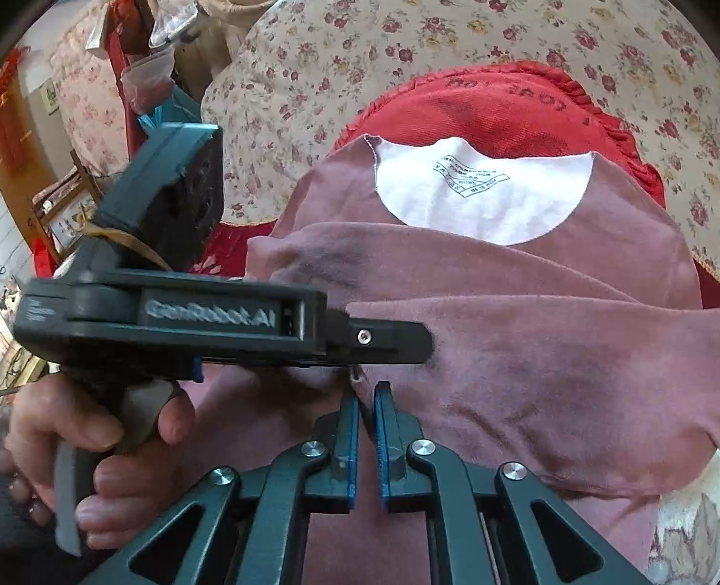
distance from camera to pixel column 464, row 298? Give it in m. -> Estimated at 0.152m.
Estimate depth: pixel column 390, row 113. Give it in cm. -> Depth: 24.5cm.
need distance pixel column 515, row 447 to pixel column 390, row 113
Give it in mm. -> The distance is about 283mm.
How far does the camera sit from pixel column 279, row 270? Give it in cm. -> That's 24.0cm.
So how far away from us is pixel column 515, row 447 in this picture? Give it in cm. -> 10.6cm, roughly.
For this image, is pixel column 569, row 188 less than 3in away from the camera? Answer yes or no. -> No
